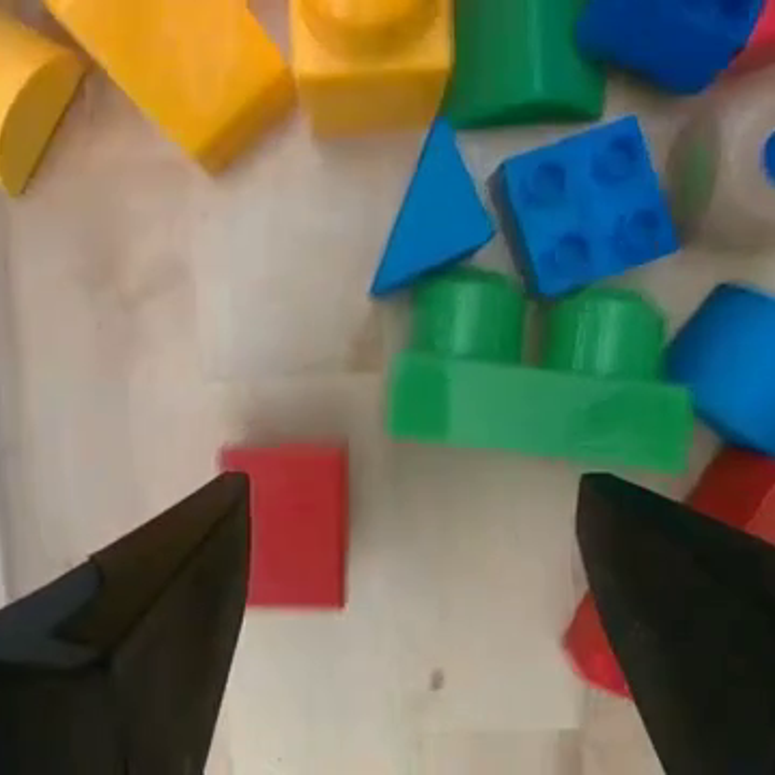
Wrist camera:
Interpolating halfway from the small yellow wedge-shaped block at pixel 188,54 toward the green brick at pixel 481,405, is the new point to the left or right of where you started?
Right
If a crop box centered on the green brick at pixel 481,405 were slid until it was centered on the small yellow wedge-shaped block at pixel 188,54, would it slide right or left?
Left
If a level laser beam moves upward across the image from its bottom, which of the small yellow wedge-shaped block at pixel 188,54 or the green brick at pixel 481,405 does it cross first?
The green brick
